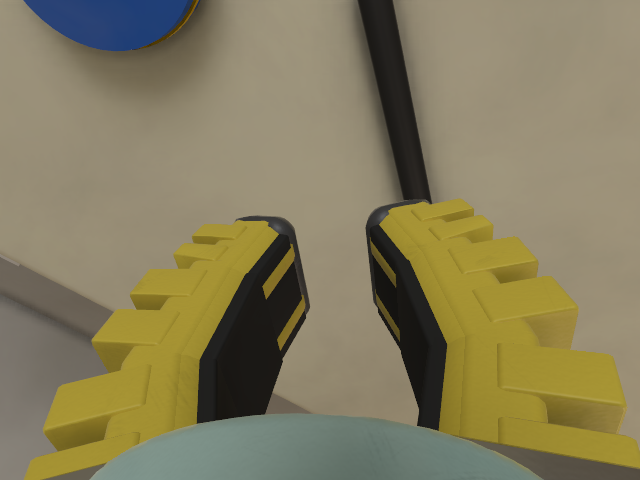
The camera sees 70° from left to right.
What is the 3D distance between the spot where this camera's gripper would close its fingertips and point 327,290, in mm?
245

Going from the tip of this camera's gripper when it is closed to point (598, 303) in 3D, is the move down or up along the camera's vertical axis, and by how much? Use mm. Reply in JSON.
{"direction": "down", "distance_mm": 39}

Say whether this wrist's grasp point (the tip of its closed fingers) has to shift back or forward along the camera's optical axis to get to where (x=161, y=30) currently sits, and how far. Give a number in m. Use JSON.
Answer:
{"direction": "forward", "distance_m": 0.119}

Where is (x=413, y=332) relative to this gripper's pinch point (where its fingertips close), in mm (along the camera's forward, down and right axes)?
(-29, 7, 14)

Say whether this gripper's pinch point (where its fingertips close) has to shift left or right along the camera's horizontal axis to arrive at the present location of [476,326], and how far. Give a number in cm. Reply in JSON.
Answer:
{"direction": "right", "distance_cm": 2.2}

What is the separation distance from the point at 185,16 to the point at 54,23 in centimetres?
6.8

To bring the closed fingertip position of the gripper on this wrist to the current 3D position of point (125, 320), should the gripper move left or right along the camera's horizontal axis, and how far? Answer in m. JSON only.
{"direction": "left", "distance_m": 0.042}

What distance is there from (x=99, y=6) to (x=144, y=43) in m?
0.026

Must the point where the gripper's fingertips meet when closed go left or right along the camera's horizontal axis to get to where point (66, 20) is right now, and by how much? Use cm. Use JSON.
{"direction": "left", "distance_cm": 13.6}

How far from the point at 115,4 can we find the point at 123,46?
2.0 cm

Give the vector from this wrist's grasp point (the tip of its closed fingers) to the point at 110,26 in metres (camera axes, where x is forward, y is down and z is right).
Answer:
(0.119, -0.122, -0.113)

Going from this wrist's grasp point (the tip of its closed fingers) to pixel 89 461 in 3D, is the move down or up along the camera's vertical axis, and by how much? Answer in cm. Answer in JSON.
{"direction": "down", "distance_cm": 2.0}

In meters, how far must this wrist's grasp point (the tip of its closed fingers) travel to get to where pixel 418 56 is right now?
0.194

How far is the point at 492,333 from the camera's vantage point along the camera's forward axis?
0.240 ft

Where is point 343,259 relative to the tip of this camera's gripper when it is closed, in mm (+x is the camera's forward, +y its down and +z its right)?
(226, 4, 14)

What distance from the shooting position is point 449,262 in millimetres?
90

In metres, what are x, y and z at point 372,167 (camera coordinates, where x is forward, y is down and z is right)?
(0.302, -0.048, 0.035)

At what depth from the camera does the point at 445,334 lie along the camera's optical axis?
0.077 metres

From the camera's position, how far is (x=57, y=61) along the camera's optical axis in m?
0.276

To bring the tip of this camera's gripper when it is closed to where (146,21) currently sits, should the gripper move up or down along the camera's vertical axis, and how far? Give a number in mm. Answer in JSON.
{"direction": "up", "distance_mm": 124}
